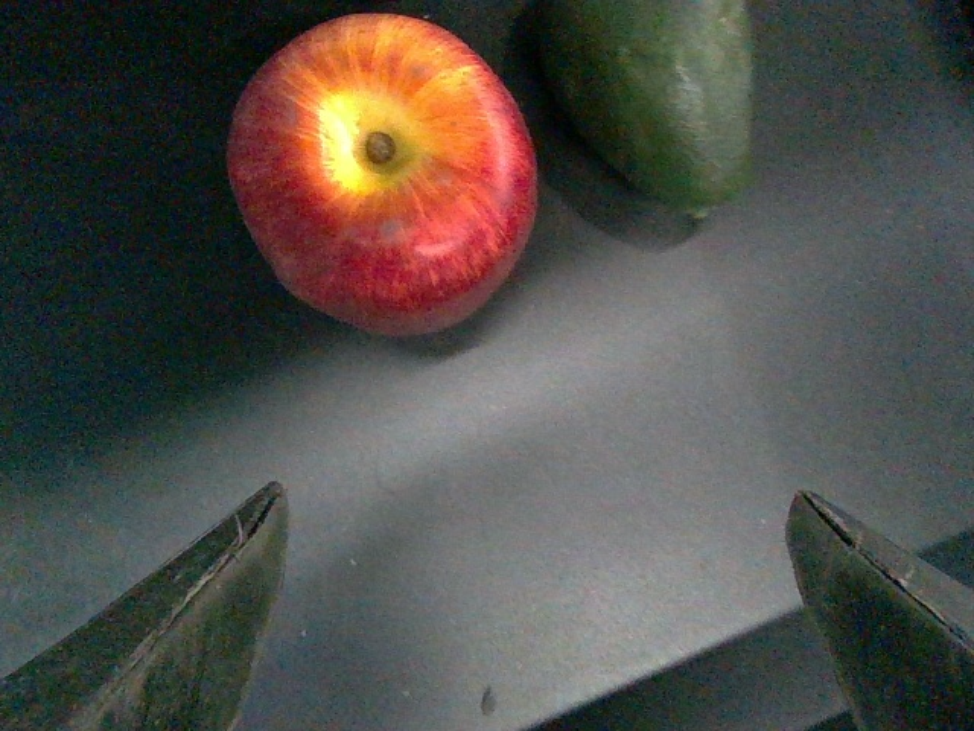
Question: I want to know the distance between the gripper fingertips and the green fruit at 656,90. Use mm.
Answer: 118 millimetres.

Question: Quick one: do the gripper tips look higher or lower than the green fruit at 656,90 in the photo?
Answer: Lower.

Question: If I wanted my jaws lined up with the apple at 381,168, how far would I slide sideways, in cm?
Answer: Left: 3.1 centimetres.

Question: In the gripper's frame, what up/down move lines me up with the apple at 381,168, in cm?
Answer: Up: 4.2 centimetres.

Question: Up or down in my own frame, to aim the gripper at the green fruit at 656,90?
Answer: Up.

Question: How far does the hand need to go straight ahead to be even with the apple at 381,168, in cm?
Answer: 6.1 centimetres.

